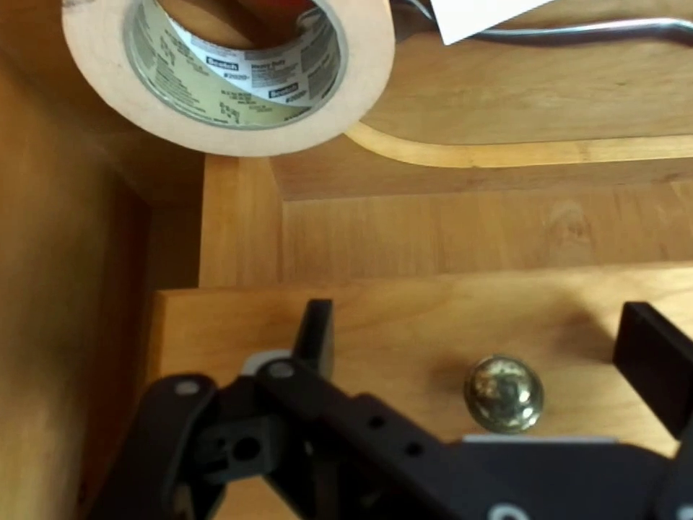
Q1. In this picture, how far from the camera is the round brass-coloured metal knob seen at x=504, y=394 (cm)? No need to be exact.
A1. Approx. 15 cm

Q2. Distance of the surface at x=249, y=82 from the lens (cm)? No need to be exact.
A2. Approx. 25 cm

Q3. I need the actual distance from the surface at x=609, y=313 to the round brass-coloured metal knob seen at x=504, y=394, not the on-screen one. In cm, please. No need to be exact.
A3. Approx. 5 cm

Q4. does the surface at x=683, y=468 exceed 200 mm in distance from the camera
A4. No

